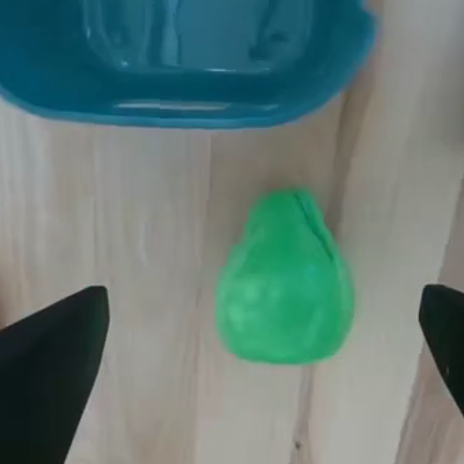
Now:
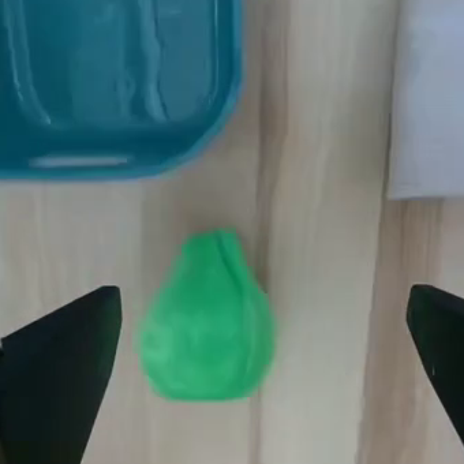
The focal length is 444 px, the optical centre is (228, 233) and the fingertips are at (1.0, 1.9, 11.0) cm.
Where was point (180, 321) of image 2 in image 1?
[261, 281]
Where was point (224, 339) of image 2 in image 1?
[304, 303]
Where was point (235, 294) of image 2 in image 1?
[321, 257]
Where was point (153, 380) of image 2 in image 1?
[230, 340]
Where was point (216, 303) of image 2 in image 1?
[296, 265]
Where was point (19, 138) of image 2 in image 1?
[90, 77]
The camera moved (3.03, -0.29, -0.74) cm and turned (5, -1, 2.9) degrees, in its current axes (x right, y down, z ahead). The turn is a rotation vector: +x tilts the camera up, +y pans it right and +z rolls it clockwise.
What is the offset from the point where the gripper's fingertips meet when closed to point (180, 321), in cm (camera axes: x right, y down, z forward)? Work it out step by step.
Same point in image 1: (261, 281)
Lens distortion: small
Without the rotation = (261, 281) rotated by (-5, 1, -2.9) degrees = (273, 319)
Shift in x = 273 - 180 = 93 px
Pixels from centre = 273 - 228 = 45 px
Depth = (focal length * move right - pixels from centre * move ahead) / shift = (444 * 3.03 - 45 * (-0.74)) / 93 = (1345.32 - (-33.3)) / 93 = 1378.62 / 93 = 14.8 cm
Right of the camera = (x - centre x) * depth / focal length = (180 - 228) * 14.8 / 444 = -1.6 cm
Down from the camera = (y - centre y) * depth / focal length = (321 - 233) * 14.8 / 444 = 2.9 cm
Offset = (right, down, depth) - fingertips = (-1.6, 2.9, 14.8) - (1.0, 1.9, 11.0) = (-2.6, 1.0, 3.8) cm
Between the fingers? no
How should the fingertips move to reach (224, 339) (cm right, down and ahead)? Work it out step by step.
Same point in image 1: (304, 303)
Lens distortion: small
Without the rotation = (304, 303) rotated by (-5, 1, -2.9) degrees = (318, 339)
Shift in x = 318 - 224 = 94 px
Pixels from centre = 318 - 228 = 90 px
Depth = (focal length * move right - pixels from centre * move ahead) / shift = (444 * 3.03 - 90 * (-0.74)) / 94 = (1345.32 - (-66.6)) / 94 = 1411.92 / 94 = 15.0 cm
Right of the camera = (x - centre x) * depth / focal length = (224 - 228) * 15.0 / 444 = -0.1 cm
Down from the camera = (y - centre y) * depth / focal length = (339 - 233) * 15.0 / 444 = 3.6 cm
Offset = (right, down, depth) - fingertips = (-0.1, 3.6, 15.0) - (1.0, 1.9, 11.0) = (-1.1, 1.7, 4.0) cm
Between the fingers? no
